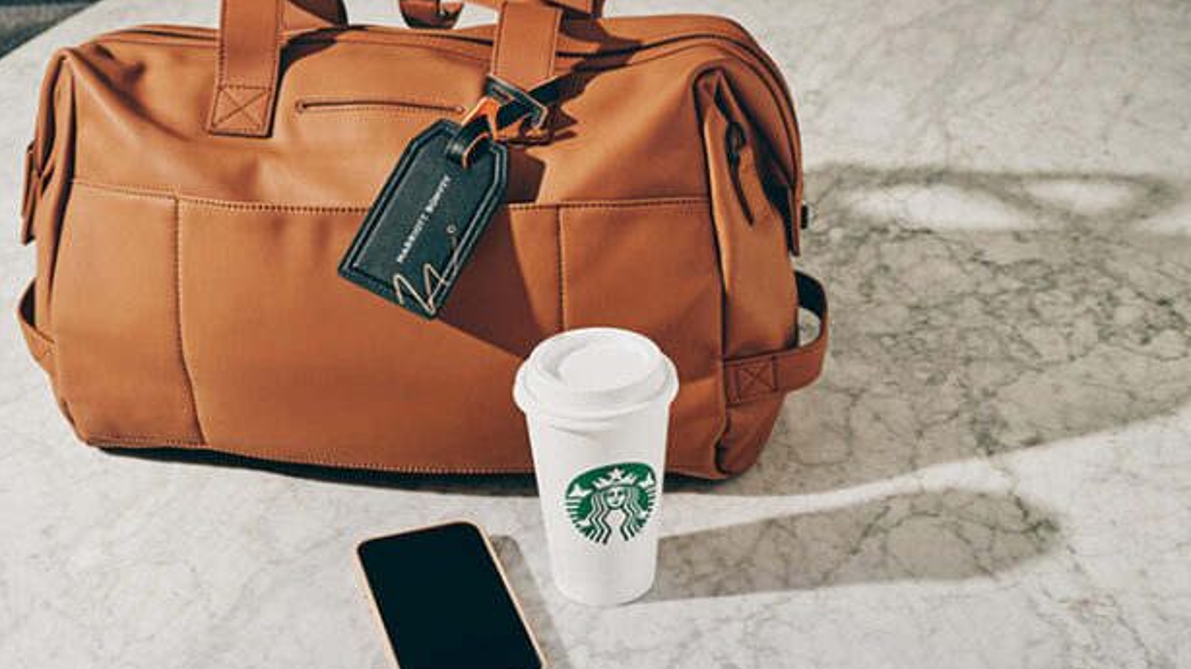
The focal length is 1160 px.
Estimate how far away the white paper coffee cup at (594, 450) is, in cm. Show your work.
Edge pixels: (605, 327), (572, 601)
True span ≈ 19.4 cm
Apparent span = sqrt((605 - 572)^2 + (601 - 327)^2) = 276 px
Distance from the camera = focal length * true span / apparent span = 1160 * 19.4 / 276 = 81.5 cm
